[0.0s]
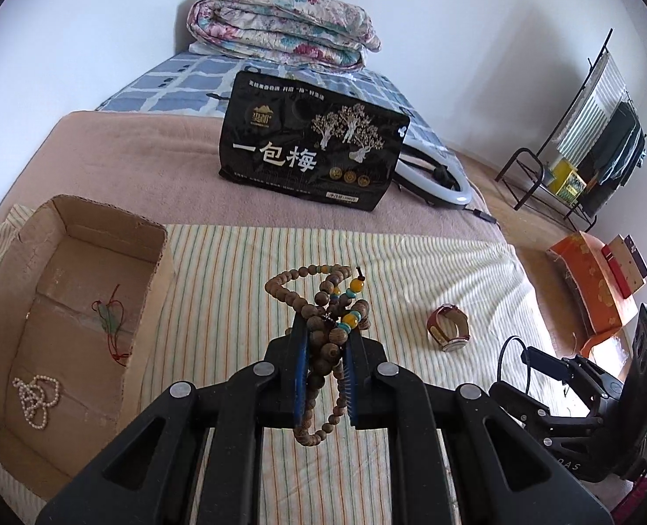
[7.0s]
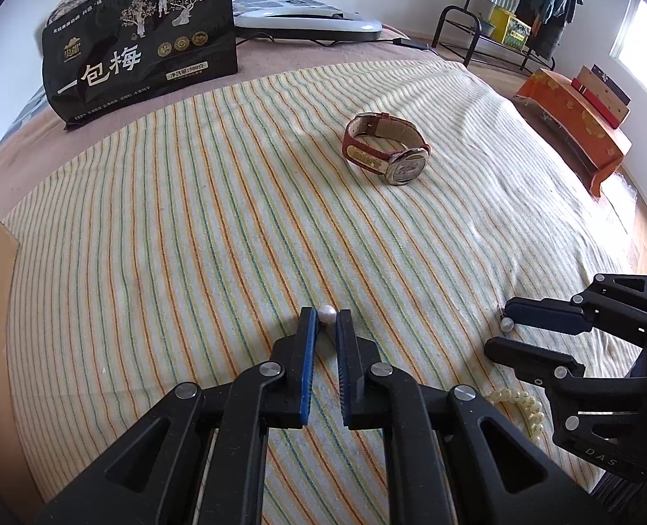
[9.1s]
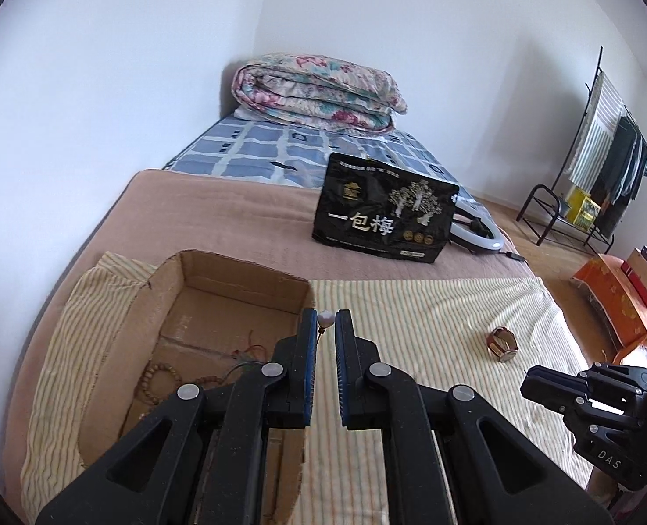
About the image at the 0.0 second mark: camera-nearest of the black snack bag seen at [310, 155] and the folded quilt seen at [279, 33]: the black snack bag
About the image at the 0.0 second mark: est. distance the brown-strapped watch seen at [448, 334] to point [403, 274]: 98 millimeters
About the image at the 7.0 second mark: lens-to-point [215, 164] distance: 161 millimeters
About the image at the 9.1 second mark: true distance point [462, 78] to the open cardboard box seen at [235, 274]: 1795 millimeters
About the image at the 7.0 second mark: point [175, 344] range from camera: 110 millimeters
